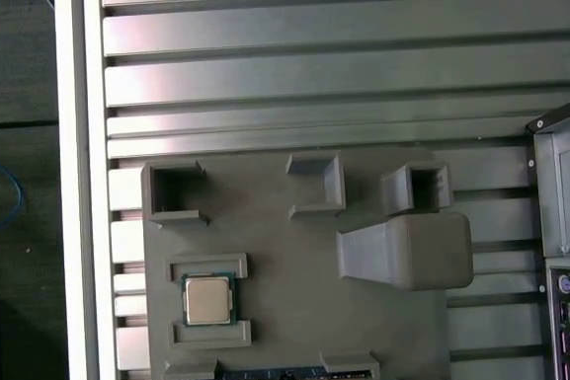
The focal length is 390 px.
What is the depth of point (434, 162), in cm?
25.2
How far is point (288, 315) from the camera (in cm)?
28.4
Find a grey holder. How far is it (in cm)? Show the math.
Location: (419, 187)
Edges: (382, 190), (450, 185)
Apparent span = √((450 - 382)² + (190 - 185)²) = 68 px
True span ≈ 4.7 cm
Depth = focal length × true span / apparent span = 390 × 4.7 / 68 = 27.0 cm
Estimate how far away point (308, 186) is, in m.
0.288
